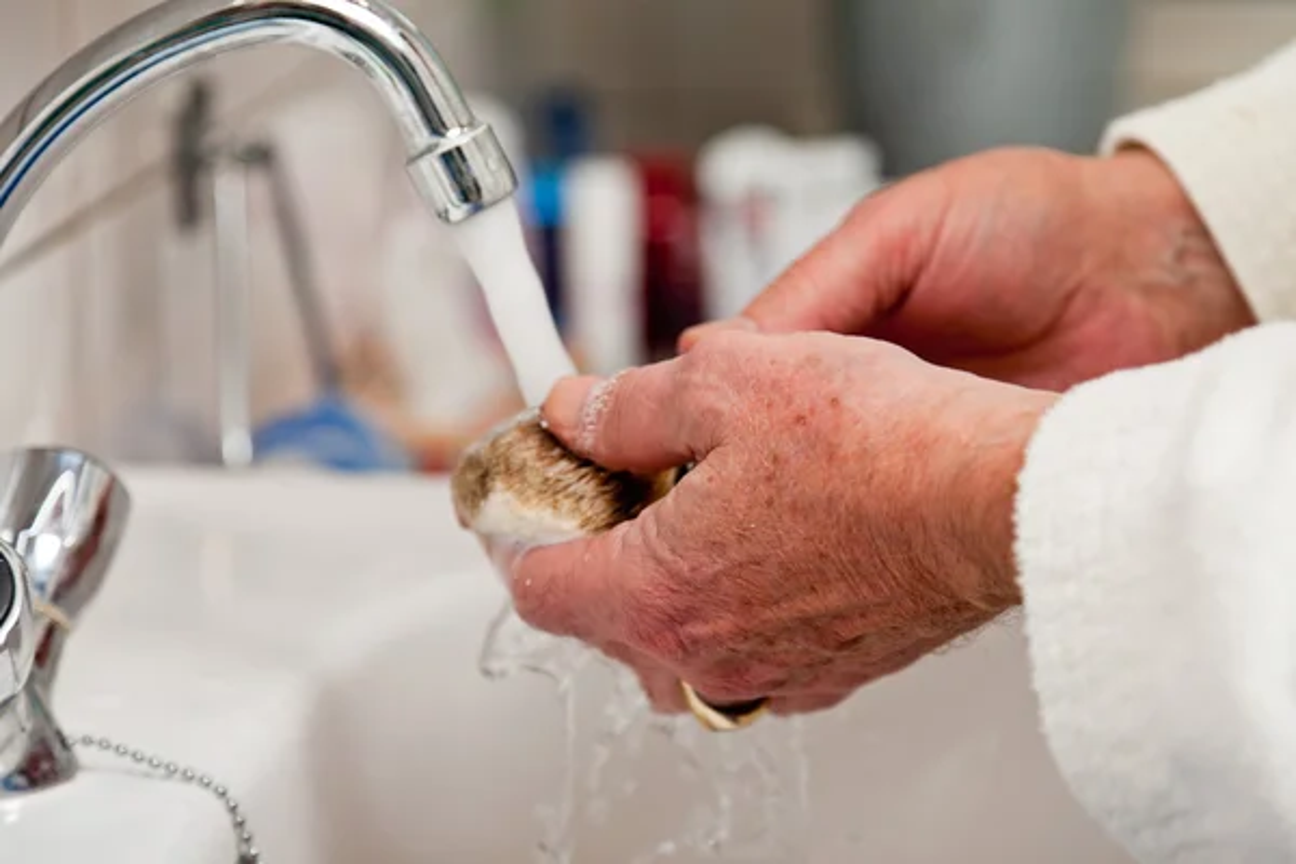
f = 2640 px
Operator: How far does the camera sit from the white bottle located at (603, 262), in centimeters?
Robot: 107.4 centimeters
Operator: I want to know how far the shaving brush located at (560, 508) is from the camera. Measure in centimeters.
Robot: 59.4 centimeters
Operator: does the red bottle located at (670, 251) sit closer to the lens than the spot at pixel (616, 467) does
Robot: no
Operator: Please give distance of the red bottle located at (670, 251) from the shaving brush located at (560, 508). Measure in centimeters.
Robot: 58.7 centimeters
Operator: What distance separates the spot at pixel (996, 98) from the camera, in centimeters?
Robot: 130.6 centimeters
